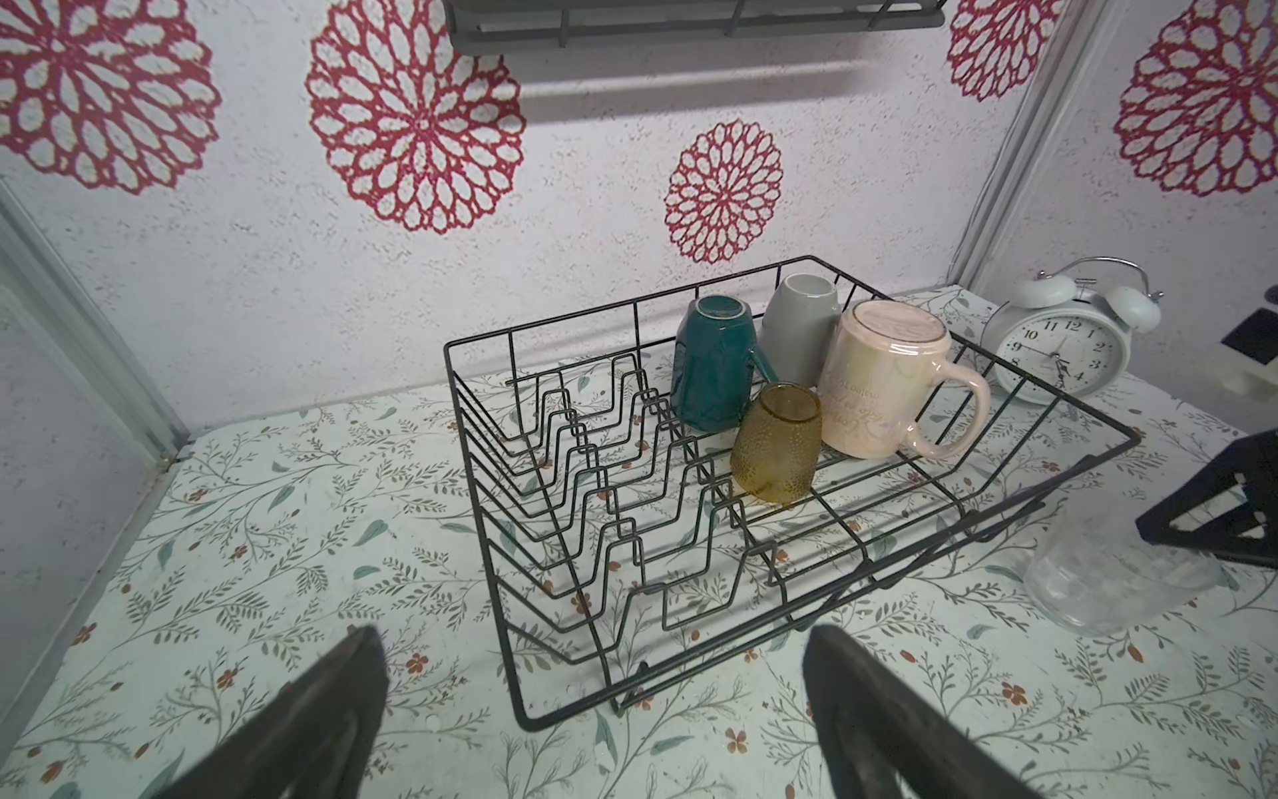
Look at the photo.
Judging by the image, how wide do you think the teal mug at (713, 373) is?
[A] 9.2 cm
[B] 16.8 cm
A

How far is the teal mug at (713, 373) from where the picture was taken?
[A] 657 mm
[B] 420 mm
B

